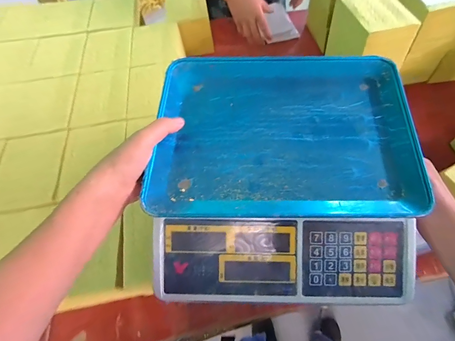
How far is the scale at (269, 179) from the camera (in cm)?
36.1
